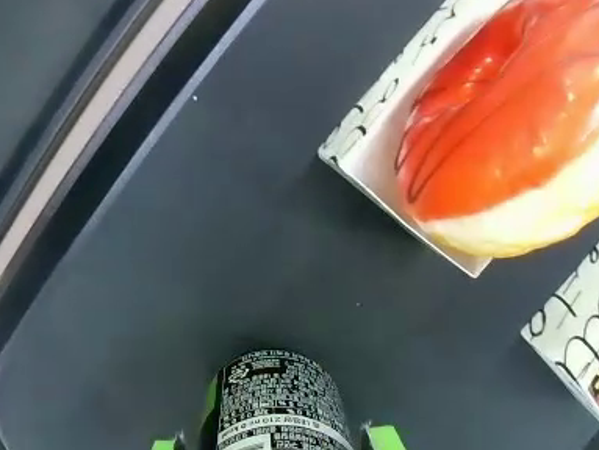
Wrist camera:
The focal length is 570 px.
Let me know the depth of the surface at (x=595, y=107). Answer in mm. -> The estimated depth of the surface at (x=595, y=107) from the camera is 115 mm.
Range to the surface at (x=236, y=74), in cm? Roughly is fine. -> From the lens, the surface at (x=236, y=74) is about 19 cm away.
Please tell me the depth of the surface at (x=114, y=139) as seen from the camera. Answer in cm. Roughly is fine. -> The surface at (x=114, y=139) is at a depth of 19 cm.
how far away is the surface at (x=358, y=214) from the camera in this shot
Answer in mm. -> Measured from the camera, the surface at (x=358, y=214) is 206 mm away.
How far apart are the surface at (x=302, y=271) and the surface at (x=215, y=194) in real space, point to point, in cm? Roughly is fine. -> Straight-line distance, the surface at (x=302, y=271) to the surface at (x=215, y=194): 4 cm.
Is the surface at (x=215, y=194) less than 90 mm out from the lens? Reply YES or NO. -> NO
